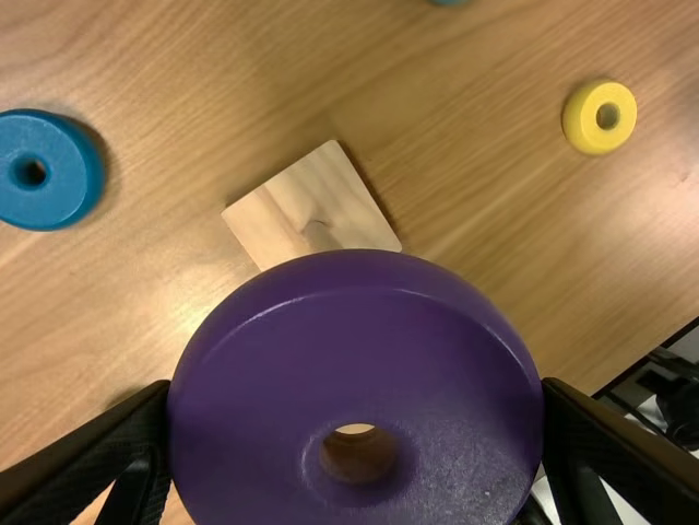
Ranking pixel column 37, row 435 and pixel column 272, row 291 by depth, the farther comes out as pixel column 37, row 435.
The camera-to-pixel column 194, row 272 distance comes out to 278 mm.
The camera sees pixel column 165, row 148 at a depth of 260 mm.
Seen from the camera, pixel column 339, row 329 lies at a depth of 72 mm.
